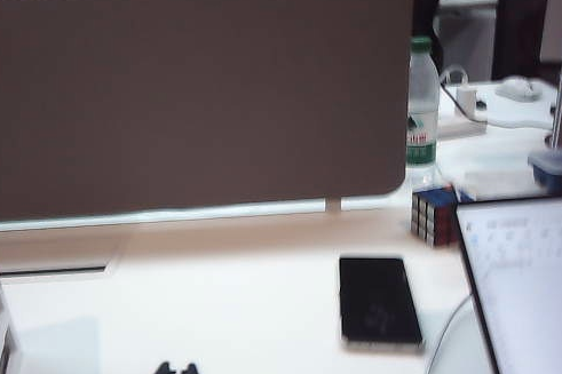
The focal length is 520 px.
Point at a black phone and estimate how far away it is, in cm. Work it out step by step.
Pixel: (379, 301)
Edge pixels: (339, 304), (413, 304)
Apparent span = 413 − 339 = 74 px
True span ≈ 7.3 cm
Distance = focal length × true span ÷ apparent span = 520 × 7.3 ÷ 74 = 51.3 cm
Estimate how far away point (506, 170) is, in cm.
80.8
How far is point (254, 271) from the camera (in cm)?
62.5
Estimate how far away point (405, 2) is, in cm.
62.0
